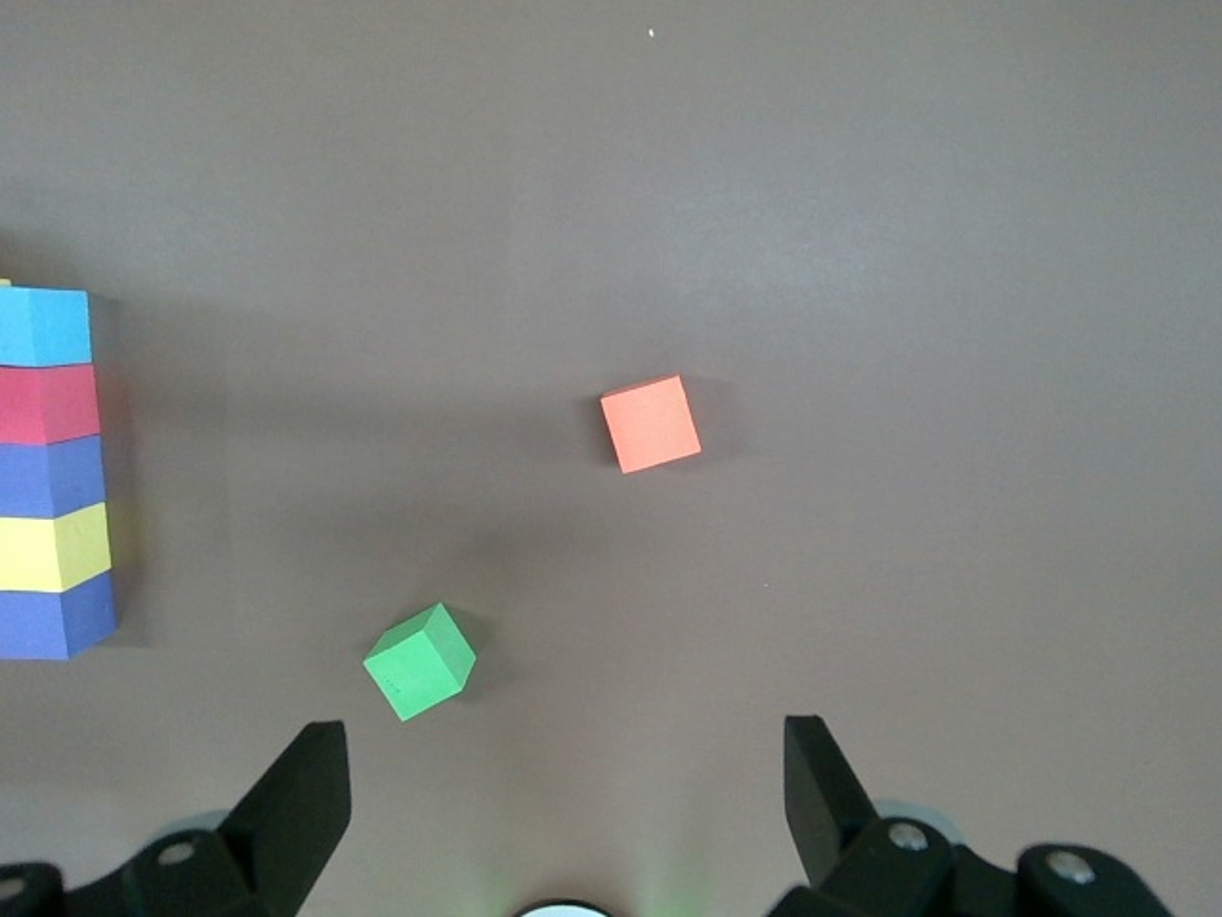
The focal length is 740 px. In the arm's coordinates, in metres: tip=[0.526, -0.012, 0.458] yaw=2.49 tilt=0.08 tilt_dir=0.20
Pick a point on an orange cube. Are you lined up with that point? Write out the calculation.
Orange cube: at (652, 425)
Spot straight below the gripper: (624, 445)
Error right in the picture: about 0.021 m
Error up in the picture: about 0.016 m
Picture right, in the arm's axes = (cos(yaw), sin(yaw)) = (cos(2.49), sin(2.49)) = (-0.795, 0.606)
Picture up, in the arm's axes = (-sin(yaw), cos(yaw)) = (-0.606, -0.795)
Move = error right * picture right + error up * picture up = 0.021 * (-0.795, 0.606) + 0.016 * (-0.606, -0.795) = (-0.026, 0.000) m
Target = tip + move = (0.526, -0.012) + (-0.026, 0.000) = (0.500, -0.012) m
Distance to move = sqrt((-0.026)^2 + 0.000^2) = 0.026 m
Lined up (within 0.02 m)? 0.026 >= 0.02, so no
